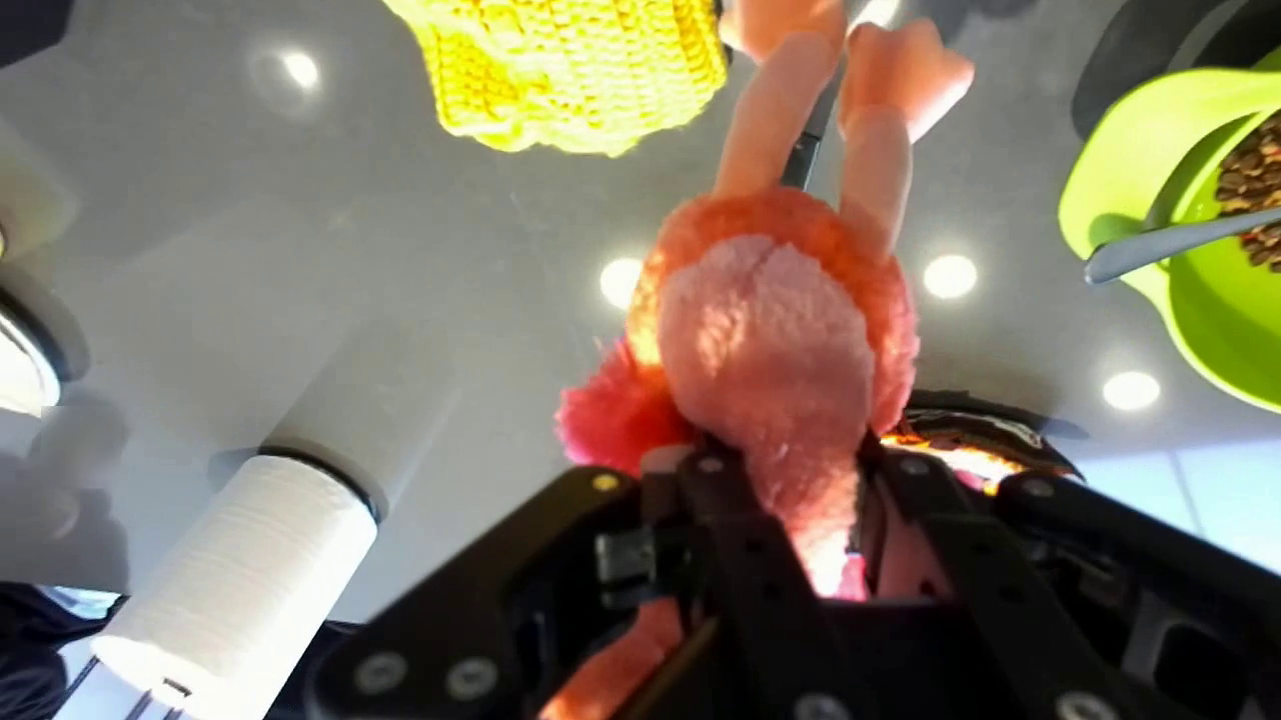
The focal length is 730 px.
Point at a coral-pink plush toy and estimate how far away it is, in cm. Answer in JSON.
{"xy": [763, 356], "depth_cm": 14.5}
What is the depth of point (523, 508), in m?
0.113
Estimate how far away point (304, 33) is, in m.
0.426
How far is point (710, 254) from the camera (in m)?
0.156
